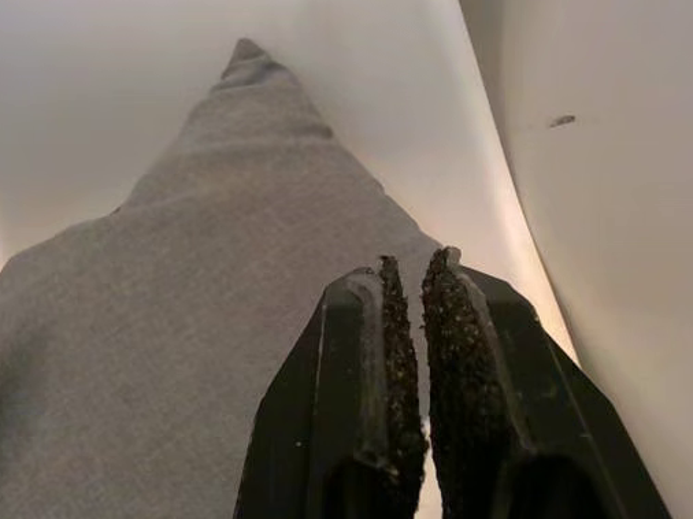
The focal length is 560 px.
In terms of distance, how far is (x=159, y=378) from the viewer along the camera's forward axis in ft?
0.873

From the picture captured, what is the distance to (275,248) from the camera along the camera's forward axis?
29.7 cm

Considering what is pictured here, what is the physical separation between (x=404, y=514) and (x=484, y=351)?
22 millimetres

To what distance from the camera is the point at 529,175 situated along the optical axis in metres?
0.369

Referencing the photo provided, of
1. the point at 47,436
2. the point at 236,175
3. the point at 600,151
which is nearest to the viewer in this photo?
the point at 47,436

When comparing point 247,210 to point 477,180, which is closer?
point 247,210

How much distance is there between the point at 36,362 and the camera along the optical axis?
0.270m

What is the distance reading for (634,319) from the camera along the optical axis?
29.9cm

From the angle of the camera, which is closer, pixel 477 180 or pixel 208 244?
pixel 208 244

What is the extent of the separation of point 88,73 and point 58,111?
3.6 cm

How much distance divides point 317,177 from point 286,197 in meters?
0.025

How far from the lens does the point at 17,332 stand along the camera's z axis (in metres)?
0.280

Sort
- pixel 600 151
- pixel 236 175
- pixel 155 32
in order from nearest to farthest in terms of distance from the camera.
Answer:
pixel 600 151 < pixel 236 175 < pixel 155 32

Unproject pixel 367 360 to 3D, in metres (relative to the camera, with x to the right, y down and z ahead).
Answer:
(0.003, 0.013, 0.071)

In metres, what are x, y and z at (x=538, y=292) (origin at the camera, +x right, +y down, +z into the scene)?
(0.132, 0.023, 0.380)

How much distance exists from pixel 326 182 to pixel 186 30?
0.146 metres

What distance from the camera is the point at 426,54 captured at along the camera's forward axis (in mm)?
347

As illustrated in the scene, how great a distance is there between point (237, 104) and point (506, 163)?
0.192 m

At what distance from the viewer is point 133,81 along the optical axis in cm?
37.3

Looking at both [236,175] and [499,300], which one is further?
[236,175]

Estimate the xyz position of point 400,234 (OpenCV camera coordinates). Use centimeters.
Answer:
(3.2, -1.4, 32.8)

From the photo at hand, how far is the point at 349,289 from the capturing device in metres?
0.083

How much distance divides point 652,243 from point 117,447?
0.880 ft
